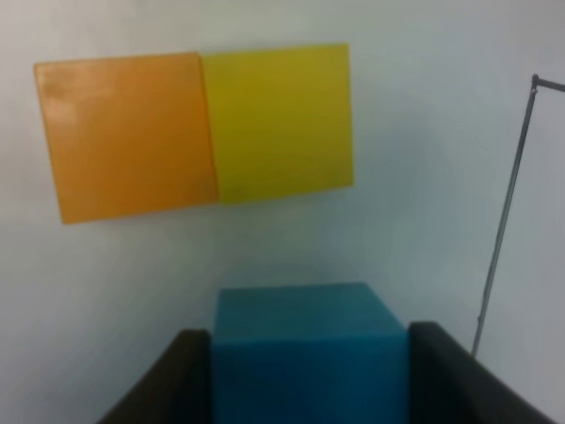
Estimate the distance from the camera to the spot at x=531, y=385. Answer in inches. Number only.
4.0

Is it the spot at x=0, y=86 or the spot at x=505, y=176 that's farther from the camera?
spot at x=505, y=176

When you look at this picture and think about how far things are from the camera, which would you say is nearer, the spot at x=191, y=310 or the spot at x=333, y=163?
spot at x=333, y=163

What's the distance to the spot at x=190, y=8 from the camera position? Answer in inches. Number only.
7.1

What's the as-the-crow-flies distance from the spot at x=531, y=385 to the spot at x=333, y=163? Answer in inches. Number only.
3.2

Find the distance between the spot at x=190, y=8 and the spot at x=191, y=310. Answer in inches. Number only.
3.9

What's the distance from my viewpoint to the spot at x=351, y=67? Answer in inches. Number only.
7.7

